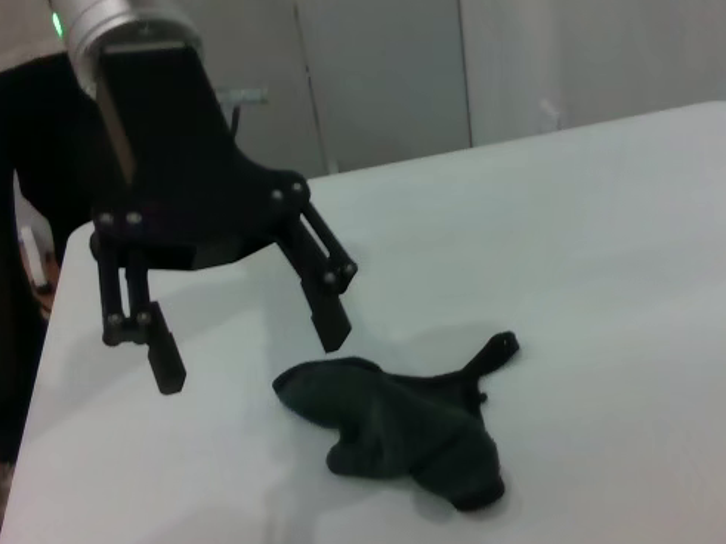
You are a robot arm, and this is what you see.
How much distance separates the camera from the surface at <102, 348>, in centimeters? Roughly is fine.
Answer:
57 cm.
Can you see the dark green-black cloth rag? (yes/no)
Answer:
Yes.
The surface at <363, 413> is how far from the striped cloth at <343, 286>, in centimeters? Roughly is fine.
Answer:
Can't see any striped cloth.
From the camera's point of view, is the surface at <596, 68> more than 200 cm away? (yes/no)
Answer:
No.
